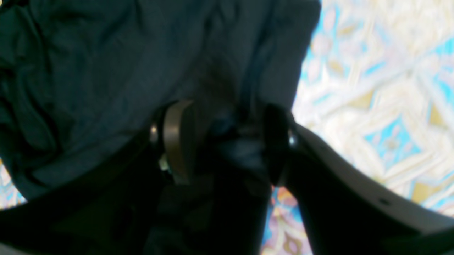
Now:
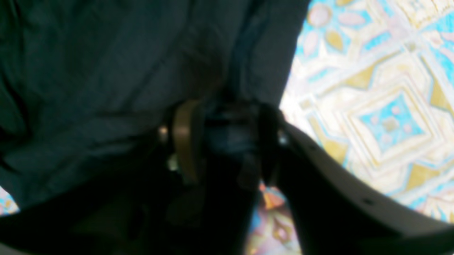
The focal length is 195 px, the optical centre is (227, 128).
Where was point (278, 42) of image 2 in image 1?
[285, 70]
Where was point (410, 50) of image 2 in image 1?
[408, 75]
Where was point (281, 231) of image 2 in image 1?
[291, 244]
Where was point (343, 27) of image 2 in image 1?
[343, 55]
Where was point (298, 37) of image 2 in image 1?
[302, 64]
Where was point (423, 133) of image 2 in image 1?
[423, 151]
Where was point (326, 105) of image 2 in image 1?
[331, 125]
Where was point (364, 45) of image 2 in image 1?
[363, 71]
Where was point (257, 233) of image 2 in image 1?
[269, 246]
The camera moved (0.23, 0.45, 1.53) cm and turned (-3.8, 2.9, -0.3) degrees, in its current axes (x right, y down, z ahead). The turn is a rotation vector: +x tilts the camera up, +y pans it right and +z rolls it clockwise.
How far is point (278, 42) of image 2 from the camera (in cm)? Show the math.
In image 1: (285, 70)
Lens distortion: small
Corrected for the turn = (285, 70) rotated by (3.8, -2.9, 0.3) degrees = (276, 57)
Shift in y = 57 - 42 = 15 px
Pixels from centre = 57 - 128 = -71 px
Depth = (focal length * move down - pixels from centre * move ahead) / shift = (195 * 0.45 - (-71) * 1.53) / 15 = (87.75 - (-108.63)) / 15 = 196.38 / 15 = 13.1 cm
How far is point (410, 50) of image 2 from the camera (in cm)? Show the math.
In image 1: (408, 75)
Lens distortion: small
Corrected for the turn = (408, 75) rotated by (3.8, -2.9, 0.3) degrees = (394, 64)
Shift in x = 394 - 410 = -16 px
Pixels from centre = 394 - 227 = 167 px
Depth = (focal length * move right - pixels from centre * move ahead) / shift = (195 * 0.23 - 167 * 1.53) / (-16) = (44.85 - 255.51) / (-16) = -210.66 / (-16) = 13.2 cm
